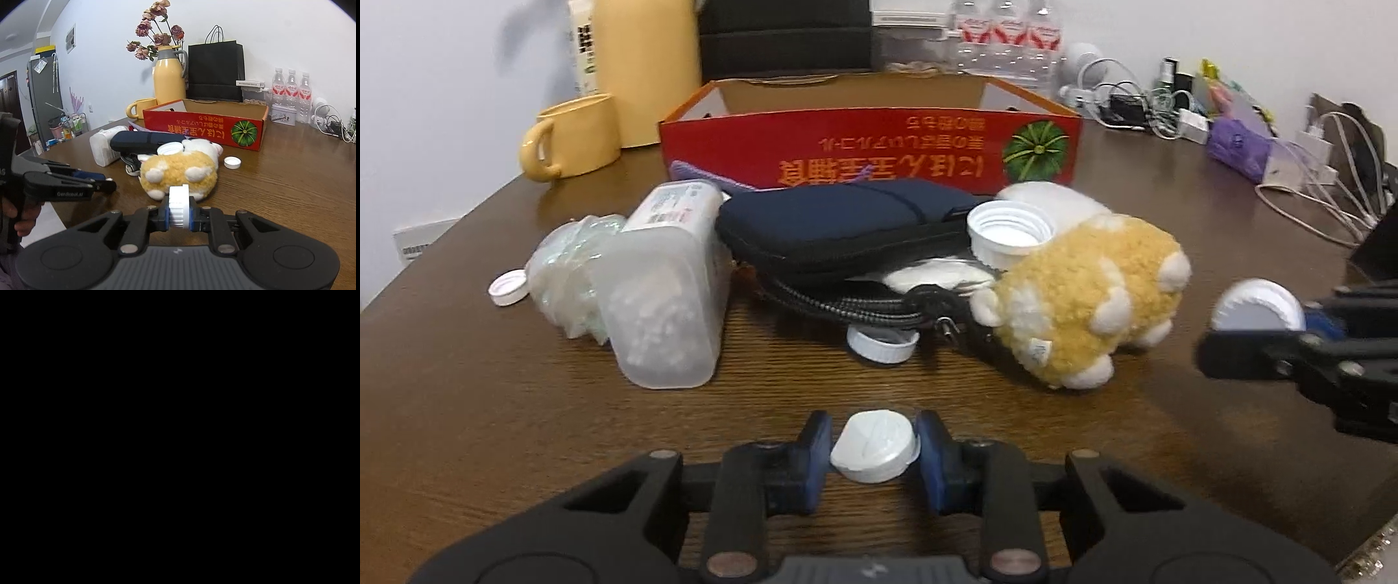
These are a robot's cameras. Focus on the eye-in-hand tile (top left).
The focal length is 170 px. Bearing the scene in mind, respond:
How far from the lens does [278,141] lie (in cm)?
38.2

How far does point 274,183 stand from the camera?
0.233 m

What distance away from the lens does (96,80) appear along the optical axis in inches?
53.51

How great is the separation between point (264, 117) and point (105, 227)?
13.90 inches

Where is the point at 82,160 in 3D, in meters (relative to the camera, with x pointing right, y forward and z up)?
(-0.235, 0.357, 0.001)

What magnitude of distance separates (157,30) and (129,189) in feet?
3.298

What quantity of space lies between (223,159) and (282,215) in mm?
166

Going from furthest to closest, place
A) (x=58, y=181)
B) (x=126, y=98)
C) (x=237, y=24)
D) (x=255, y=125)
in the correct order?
(x=126, y=98), (x=237, y=24), (x=255, y=125), (x=58, y=181)

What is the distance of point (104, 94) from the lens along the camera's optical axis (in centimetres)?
136.1

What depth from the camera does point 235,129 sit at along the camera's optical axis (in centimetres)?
33.5

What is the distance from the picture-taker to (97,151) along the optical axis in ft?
1.000

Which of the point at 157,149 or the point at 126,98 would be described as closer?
the point at 157,149

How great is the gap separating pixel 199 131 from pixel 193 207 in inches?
11.86

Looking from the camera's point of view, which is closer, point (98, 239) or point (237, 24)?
point (98, 239)

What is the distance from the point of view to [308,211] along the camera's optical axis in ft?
0.552

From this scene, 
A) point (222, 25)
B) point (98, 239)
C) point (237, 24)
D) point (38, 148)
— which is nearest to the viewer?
point (98, 239)

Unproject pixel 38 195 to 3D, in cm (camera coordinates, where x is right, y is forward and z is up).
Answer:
(-13.8, 11.7, -3.4)

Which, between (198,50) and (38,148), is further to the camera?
(38,148)

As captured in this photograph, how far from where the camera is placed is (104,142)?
29.9cm

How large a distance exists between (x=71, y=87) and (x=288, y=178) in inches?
97.97

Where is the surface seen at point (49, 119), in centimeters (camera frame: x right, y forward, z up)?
(-218.8, 210.4, 70.2)

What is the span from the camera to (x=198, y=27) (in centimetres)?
65.7

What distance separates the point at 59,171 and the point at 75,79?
6.911 feet
